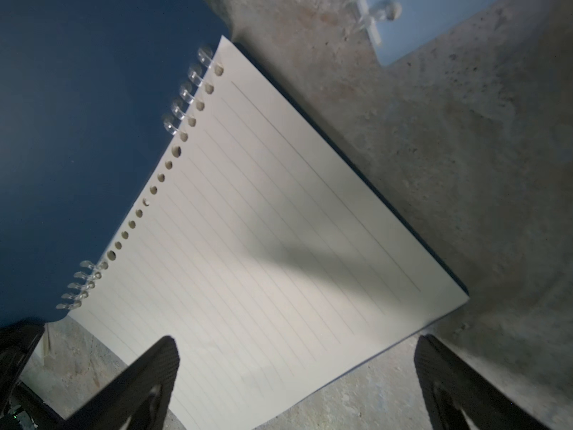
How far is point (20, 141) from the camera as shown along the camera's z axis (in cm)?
9.8

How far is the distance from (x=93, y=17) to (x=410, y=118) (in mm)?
121

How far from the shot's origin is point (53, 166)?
4.43 inches

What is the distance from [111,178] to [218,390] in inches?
5.72

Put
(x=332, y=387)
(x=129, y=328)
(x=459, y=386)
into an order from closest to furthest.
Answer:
(x=459, y=386) < (x=332, y=387) < (x=129, y=328)

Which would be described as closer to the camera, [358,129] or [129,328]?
[358,129]

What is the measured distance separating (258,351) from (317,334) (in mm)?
41

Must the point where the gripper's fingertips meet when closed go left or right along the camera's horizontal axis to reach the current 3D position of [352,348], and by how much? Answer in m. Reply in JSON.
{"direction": "right", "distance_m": 0.031}

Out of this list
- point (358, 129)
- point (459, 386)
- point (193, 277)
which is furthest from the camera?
point (193, 277)

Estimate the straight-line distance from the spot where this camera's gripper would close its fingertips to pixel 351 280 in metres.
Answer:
0.041

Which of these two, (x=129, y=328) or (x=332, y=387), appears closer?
(x=332, y=387)

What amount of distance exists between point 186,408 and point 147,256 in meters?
0.114

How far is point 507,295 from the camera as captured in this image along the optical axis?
0.296ft

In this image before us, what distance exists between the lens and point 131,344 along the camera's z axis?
20.4cm

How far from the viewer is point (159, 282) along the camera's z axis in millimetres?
174

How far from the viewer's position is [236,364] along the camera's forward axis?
0.155 m

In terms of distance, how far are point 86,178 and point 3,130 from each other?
3.7 cm

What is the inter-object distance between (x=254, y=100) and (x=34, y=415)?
0.475 metres

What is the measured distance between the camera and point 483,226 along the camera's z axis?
0.295 ft

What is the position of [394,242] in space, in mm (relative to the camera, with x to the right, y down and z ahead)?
(47, 11, 104)

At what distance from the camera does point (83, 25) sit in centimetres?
8.5

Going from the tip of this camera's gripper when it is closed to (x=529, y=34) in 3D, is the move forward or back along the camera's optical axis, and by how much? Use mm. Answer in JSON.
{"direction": "back", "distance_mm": 20}

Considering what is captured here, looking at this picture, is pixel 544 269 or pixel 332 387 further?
pixel 332 387

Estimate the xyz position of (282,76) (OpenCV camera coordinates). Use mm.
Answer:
(-2, -60, 112)

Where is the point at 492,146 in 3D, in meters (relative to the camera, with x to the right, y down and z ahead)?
(0.073, -0.023, 0.085)

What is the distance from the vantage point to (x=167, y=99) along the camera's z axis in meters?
0.123

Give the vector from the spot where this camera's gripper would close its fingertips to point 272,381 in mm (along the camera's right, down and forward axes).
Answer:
(-10, 43, 50)
